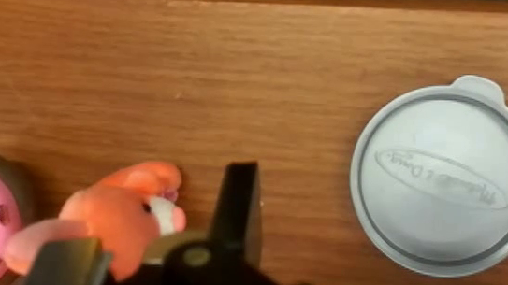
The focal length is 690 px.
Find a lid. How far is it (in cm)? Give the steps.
Location: (444, 159)
Endpoints: (420, 89), (473, 272)
Apparent span = √((473 - 420)² + (272 - 89)²) = 191 px
Real span ≈ 6.8 cm
Distance = focal length · real span / apparent span = 690 · 6.8 / 191 = 24.6 cm
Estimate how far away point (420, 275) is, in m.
0.254
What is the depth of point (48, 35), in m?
0.268
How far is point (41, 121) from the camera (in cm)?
26.7
